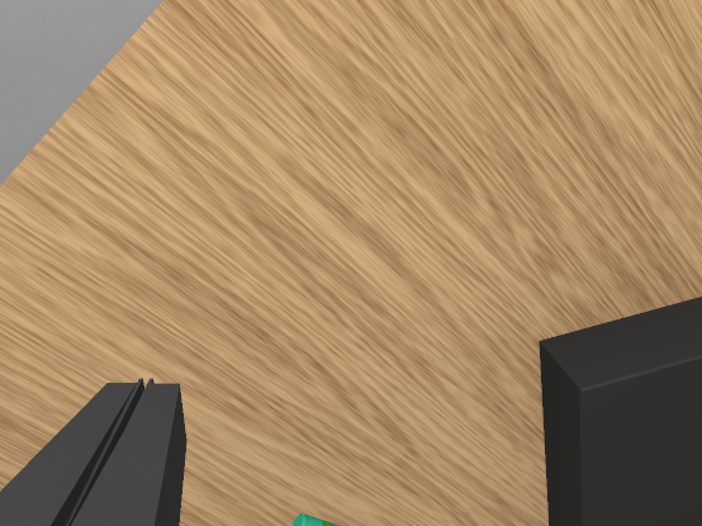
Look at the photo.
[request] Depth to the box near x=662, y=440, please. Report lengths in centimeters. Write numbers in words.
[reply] Twenty-two centimetres
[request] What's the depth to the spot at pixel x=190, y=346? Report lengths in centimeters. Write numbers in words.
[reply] Twenty-one centimetres
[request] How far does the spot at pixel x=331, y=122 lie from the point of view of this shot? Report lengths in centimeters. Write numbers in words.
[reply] Eighteen centimetres
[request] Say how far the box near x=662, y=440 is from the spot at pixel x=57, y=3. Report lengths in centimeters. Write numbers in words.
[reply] Twenty-four centimetres
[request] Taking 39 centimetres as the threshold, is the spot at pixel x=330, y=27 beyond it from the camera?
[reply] No
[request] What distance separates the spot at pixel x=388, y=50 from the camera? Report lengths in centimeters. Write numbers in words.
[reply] Eighteen centimetres
